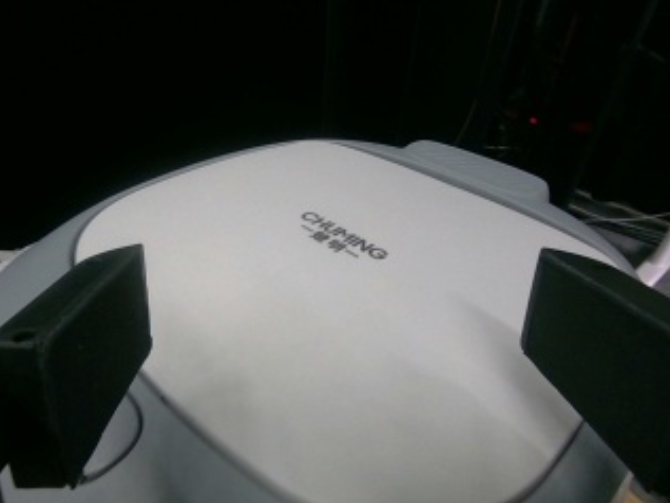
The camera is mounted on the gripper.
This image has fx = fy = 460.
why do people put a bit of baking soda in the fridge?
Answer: It helps absorb unwanted odors.
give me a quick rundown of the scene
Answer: A white, rounded lid-like surface with a grey rim fills most of the view, with dark printed branding on it. Two black gripper fingers come in from the left and right edges. The background is mostly black, with a small red light and some cables on the right.
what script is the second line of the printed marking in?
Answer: The second line is in Chinese characters, with a short dash on each side.
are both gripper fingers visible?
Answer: Yes, both are visible.
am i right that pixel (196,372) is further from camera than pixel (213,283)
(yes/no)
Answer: no
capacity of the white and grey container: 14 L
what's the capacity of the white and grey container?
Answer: Its capacity is 14 L.
